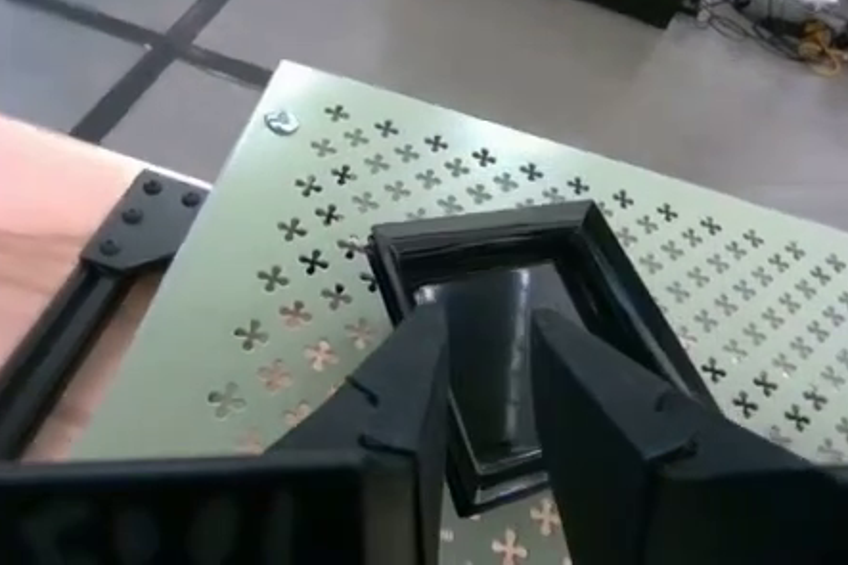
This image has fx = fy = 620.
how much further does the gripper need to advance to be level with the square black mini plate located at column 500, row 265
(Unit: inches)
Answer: Roughly 1.7 in.
